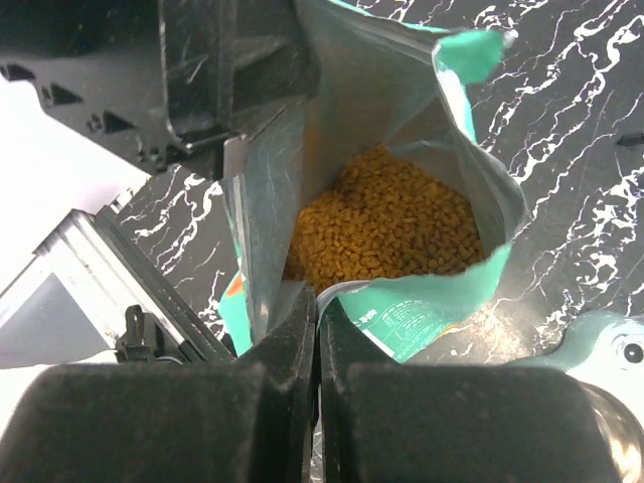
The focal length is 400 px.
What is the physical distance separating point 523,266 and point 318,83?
38.9cm

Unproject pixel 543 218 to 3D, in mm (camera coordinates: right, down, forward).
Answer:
(259, -31, 458)

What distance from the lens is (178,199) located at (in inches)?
22.59

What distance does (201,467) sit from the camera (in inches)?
1.13

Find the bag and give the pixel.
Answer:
(423, 303)

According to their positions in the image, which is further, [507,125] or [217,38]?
[507,125]

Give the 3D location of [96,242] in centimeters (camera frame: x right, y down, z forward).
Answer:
(-34.4, -0.5, 59.5)

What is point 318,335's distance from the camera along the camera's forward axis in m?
0.098

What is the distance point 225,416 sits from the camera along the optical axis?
0.031 metres

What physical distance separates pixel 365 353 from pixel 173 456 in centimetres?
6.1

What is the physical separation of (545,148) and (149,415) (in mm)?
541

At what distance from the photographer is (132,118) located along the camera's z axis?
79 mm

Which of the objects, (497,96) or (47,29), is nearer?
(47,29)

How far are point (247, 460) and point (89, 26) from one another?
0.080 metres

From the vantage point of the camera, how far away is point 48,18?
6.6cm

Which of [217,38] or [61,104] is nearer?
[217,38]

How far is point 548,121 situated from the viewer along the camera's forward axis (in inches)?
18.82

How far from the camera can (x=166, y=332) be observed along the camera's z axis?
53.6 cm
